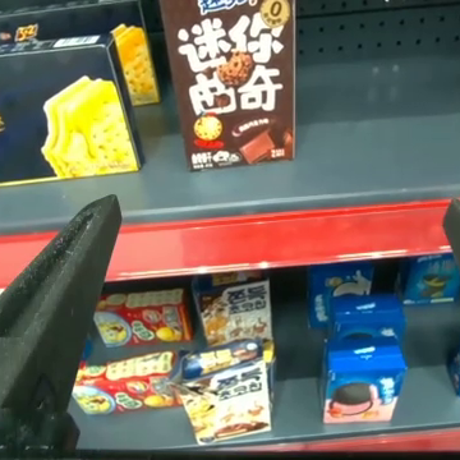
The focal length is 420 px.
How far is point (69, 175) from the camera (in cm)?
33.3
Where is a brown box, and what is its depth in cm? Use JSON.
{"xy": [230, 36], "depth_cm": 27.4}
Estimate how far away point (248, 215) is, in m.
0.299
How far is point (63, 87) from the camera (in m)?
0.290
